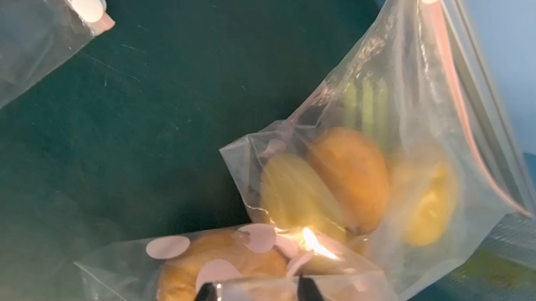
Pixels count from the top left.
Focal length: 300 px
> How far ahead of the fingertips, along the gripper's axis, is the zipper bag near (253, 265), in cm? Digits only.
4.2
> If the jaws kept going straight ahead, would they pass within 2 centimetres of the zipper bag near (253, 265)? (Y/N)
N.
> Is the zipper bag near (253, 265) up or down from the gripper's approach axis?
down
